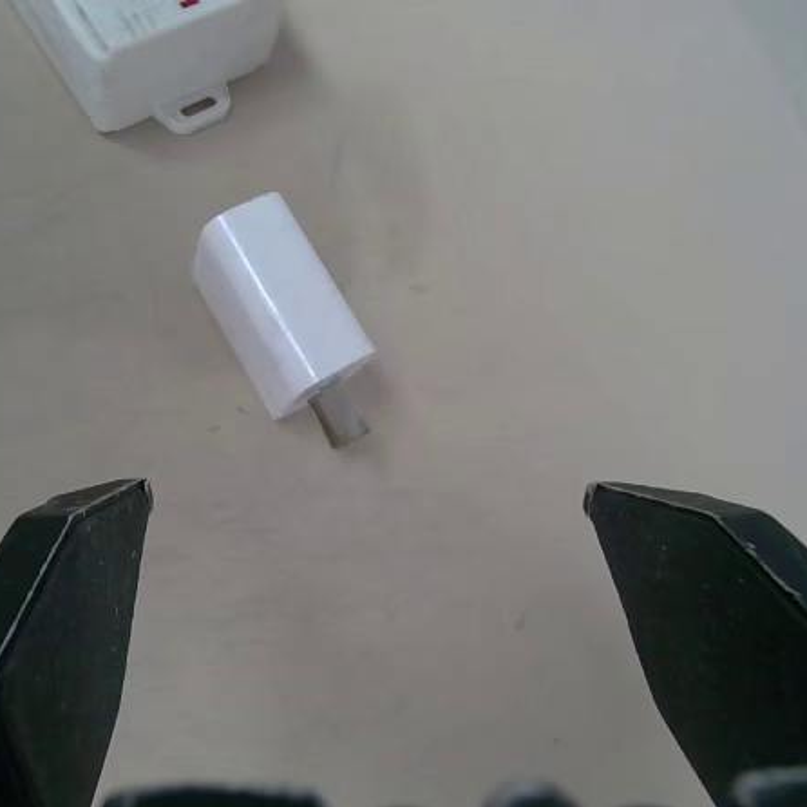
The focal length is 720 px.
The true width of the white charger at pixel x=295, y=335 is 3.0 cm.
The depth of the white charger at pixel x=295, y=335 is 16.3 cm.
The actual length of the white charger at pixel x=295, y=335 is close to 6.3 cm.
